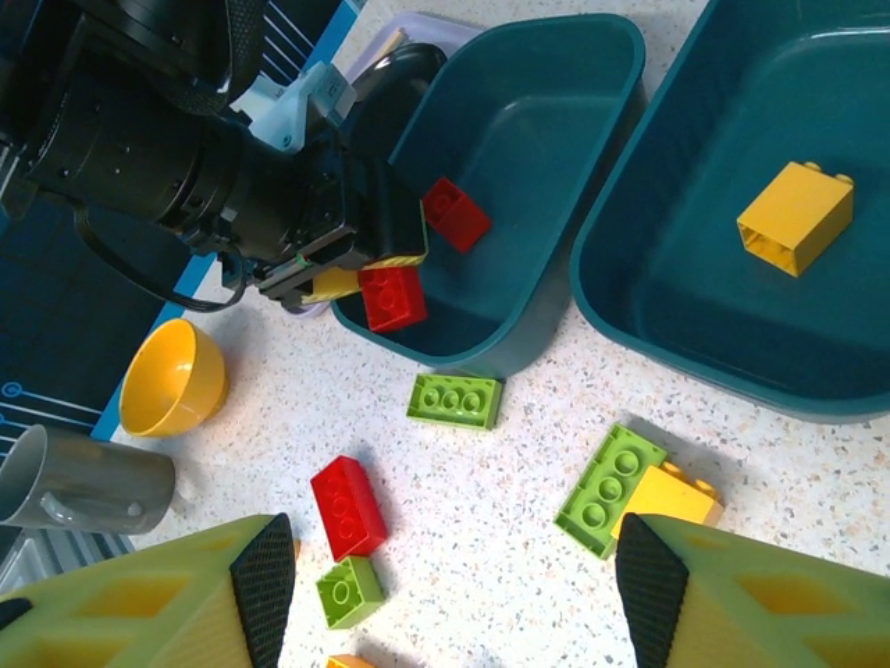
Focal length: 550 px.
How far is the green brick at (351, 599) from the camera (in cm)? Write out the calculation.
Actual span ≈ 3.6 cm
Endpoints: (338, 565), (360, 621)
Span in the image = √((360 − 338)² + (621 − 565)²) = 60 px
Depth = focal length × actual span / span in the image = 550 × 3.6 / 60 = 33.0 cm
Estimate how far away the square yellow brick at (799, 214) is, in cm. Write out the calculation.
Actual span ≈ 4.2 cm
Endpoints: (768, 185), (830, 243)
Span in the image = √((830 − 768)² + (243 − 185)²) = 85 px
Depth = focal length × actual span / span in the image = 550 × 4.2 / 85 = 27.2 cm
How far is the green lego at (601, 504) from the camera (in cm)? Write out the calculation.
Actual span ≈ 6.3 cm
Endpoints: (580, 541), (641, 437)
Span in the image = √((641 − 580)² + (541 − 437)²) = 121 px
Depth = focal length × actual span / span in the image = 550 × 6.3 / 121 = 28.6 cm
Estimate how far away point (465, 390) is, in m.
0.357
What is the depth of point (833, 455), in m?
0.243
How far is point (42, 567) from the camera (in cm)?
58.7
